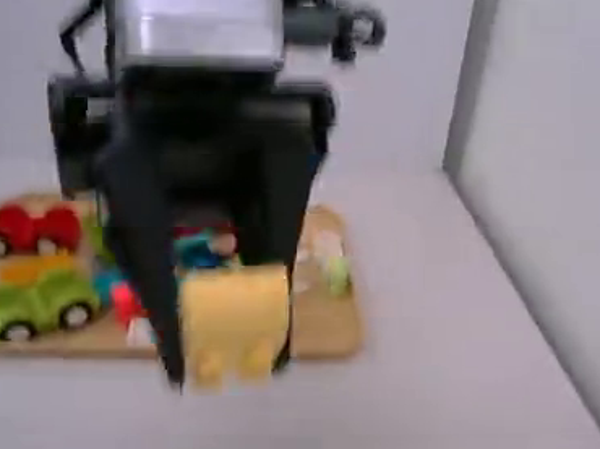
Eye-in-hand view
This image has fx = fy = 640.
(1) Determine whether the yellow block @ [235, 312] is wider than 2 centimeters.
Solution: yep
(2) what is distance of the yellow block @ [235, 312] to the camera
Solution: 19.6 centimeters
